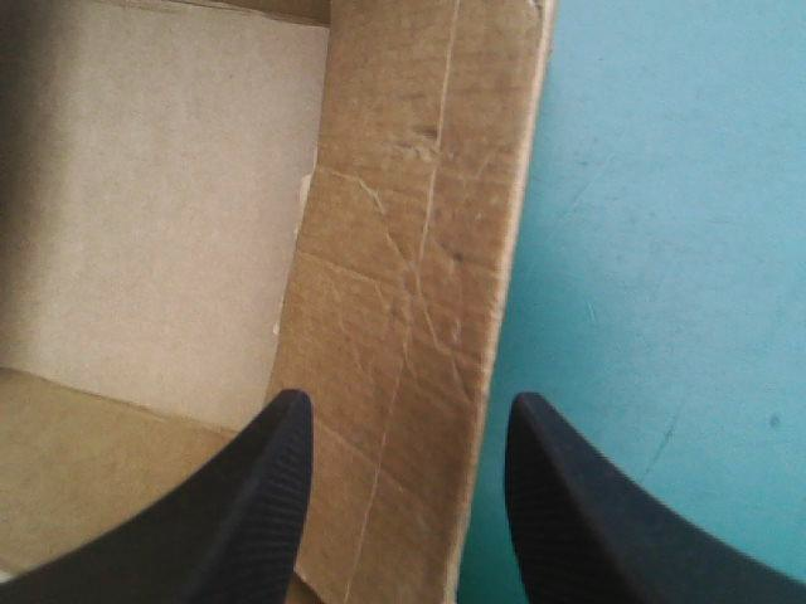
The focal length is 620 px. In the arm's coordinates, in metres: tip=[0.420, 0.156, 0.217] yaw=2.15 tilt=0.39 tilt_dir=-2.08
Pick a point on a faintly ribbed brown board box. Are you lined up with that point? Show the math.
Faintly ribbed brown board box: at (416, 160)
Spot straight below the gripper: (464, 348)
Error right in the picture ≈ -0.009 m
Error up in the picture ≈ 0.063 m
Picture right, in the arm's axes = (cos(yaw), sin(yaw)) = (cos(2.15), sin(2.15)) = (-0.547, 0.837)
Picture up, in the arm's axes = (-sin(yaw), cos(yaw)) = (-0.837, -0.547)
Move = error right × picture right + error up × picture up = -0.009 × (-0.547, 0.837) + 0.063 × (-0.837, -0.547) = (-0.048, -0.042) m
New position = tip + move = (0.420, 0.156) + (-0.048, -0.042) = (0.372, 0.114) m
Distance to move = √((-0.048)² + (-0.042)²) = 0.064 m
Lined up (within 0.02 m)? 0.064 ≥ 0.02, so no
